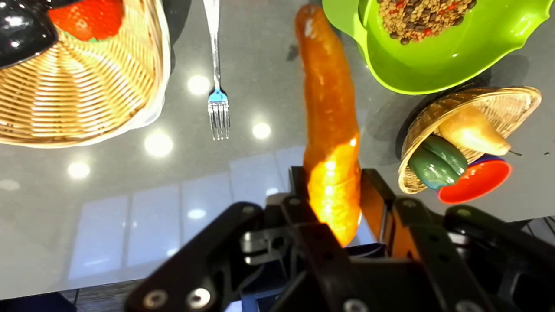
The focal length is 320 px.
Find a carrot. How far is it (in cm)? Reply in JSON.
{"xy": [332, 168], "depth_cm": 15.5}
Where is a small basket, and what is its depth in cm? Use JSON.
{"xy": [507, 104], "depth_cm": 48.5}
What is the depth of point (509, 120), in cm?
50.0
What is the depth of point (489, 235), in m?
0.108
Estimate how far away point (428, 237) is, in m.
0.098
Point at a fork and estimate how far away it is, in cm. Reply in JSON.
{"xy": [218, 107], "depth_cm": 41.5}
